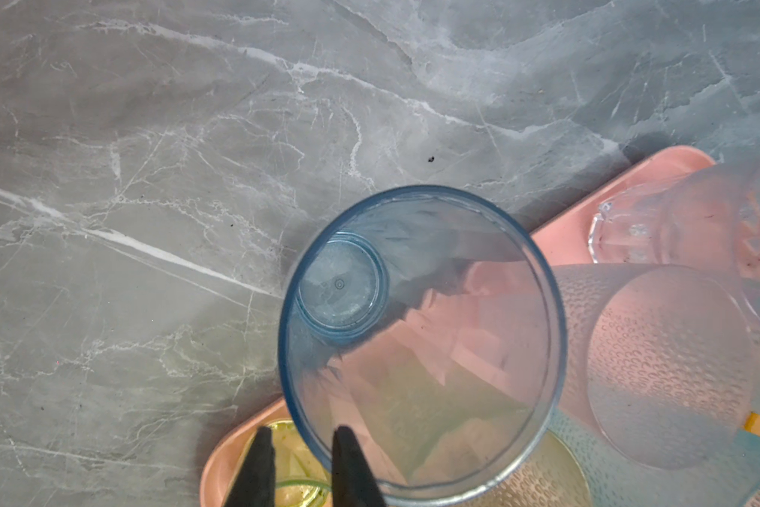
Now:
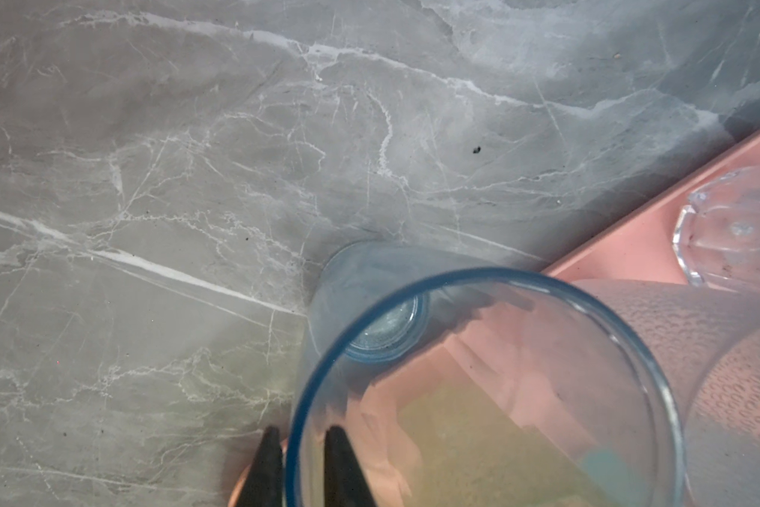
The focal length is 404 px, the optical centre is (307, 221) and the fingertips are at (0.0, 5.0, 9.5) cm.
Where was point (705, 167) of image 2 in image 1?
[609, 182]
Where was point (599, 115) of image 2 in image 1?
[527, 137]
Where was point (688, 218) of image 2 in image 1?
[599, 224]
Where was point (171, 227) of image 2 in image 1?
[163, 211]
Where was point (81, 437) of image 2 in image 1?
[59, 411]
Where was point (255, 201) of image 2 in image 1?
[241, 192]
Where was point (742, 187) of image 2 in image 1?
[636, 196]
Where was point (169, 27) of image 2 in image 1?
[174, 38]
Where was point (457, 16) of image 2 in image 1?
[415, 50]
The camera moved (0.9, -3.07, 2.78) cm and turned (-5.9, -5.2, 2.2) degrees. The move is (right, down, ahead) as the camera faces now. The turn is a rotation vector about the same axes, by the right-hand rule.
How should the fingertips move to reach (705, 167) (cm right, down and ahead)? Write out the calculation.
In image 1: (609, 182)
Lens distortion: small
Without the rotation = (609, 182) rotated by (5.9, 5.2, -2.2) degrees = (674, 121)
Parallax in y = 121 - 167 = -46 px
Pixels from centre = 121 - 221 = -100 px
Depth = (focal length × move down - pixels from centre × move ahead) / parallax = (404 × (-3.07) - (-100) × 2.78) / (-46) = (-1240.28 - (-278)) / (-46) = -962.28 / (-46) = 20.9 cm
Right of the camera ≈ 20.7 cm
Down from the camera ≈ -2.6 cm
From the fingertips = (right, down, depth) - fingertips = (20.7, -2.6, 20.9) - (0.0, 5.0, 9.5) = (20.7, -7.6, 11.4) cm
Is that point where the fingertips would close? no
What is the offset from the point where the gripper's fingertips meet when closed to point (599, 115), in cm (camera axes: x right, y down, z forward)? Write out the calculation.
In image 1: (527, 137)
Lens distortion: small
Without the rotation = (527, 137) rotated by (5.9, 5.2, -2.2) degrees = (580, 76)
Parallax in y = 76 - 115 = -39 px
Pixels from centre = 76 - 221 = -145 px
Depth = (focal length × move down - pixels from centre × move ahead) / parallax = (404 × (-3.07) - (-145) × 2.78) / (-39) = (-1240.28 - (-403.1)) / (-39) = -837.18 / (-39) = 21.5 cm
Right of the camera ≈ 15.6 cm
Down from the camera ≈ -5.3 cm
From the fingertips = (right, down, depth) - fingertips = (15.6, -5.3, 21.5) - (0.0, 5.0, 9.5) = (15.6, -10.3, 12.0) cm
Is that point where the fingertips would close? no
